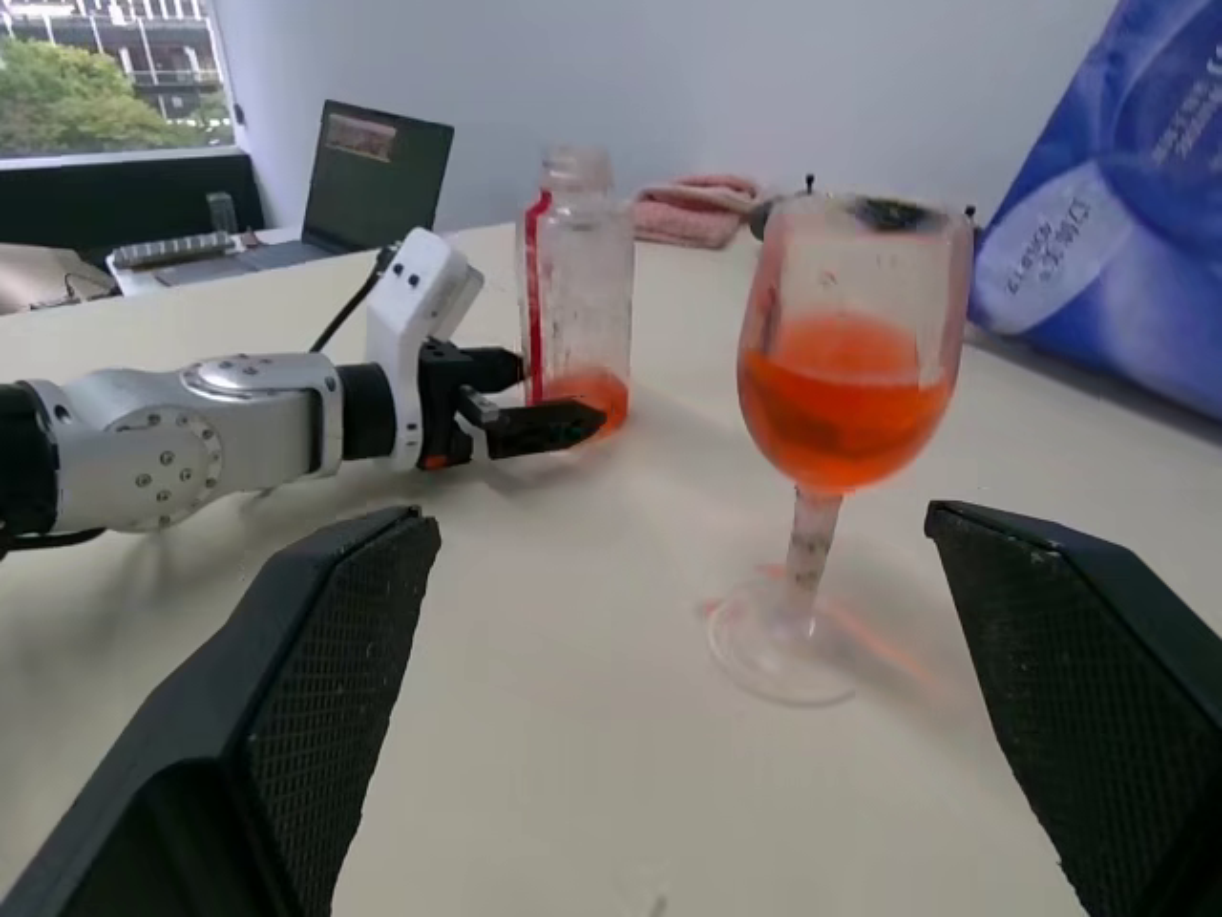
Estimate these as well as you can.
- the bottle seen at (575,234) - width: 2.2 in
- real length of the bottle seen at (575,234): 4.9 in
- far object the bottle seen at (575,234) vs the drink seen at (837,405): the bottle
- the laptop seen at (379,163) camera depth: 39.2 in
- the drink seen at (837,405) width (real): 2.2 in
